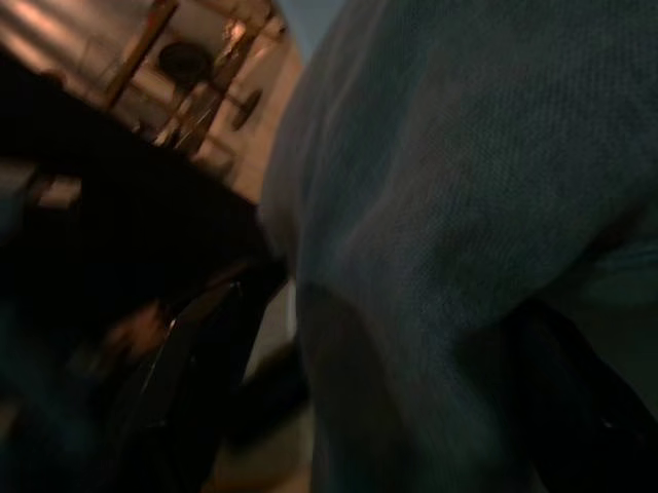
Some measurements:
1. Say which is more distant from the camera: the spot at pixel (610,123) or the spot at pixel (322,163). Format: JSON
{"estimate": "spot at pixel (322,163)"}
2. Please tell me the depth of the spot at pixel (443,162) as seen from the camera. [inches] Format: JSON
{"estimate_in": 3.1}
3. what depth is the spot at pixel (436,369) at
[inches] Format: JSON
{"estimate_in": 3.1}
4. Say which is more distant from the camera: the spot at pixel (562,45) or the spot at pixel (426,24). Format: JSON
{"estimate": "spot at pixel (426,24)"}
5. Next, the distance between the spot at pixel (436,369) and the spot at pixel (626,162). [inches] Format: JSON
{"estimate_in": 1.8}
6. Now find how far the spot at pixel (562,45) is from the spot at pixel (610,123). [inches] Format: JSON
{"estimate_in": 0.6}
